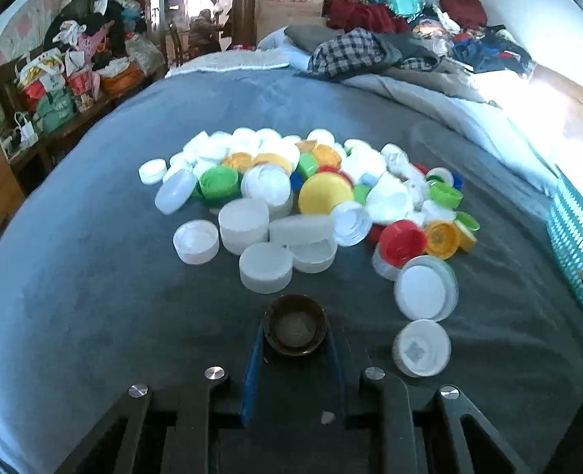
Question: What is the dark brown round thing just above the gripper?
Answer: A bottle cap

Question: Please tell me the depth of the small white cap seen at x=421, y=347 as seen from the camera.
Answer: ~113 millimeters

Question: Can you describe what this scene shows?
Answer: A pile of bottle caps, mostly white with some green, yellow, orange, red and blue ones, sits on a bed with a dark bluish-grey cover. A black gripper reaches in from the bottom, with a dark brown cap just in front of it. Clothes and folded fabric lie at the far end, and more belongings are heaped at the far left.

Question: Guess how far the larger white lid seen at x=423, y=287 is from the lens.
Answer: ~136 millimeters

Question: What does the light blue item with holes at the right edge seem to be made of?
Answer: It seems to be made of plastic.

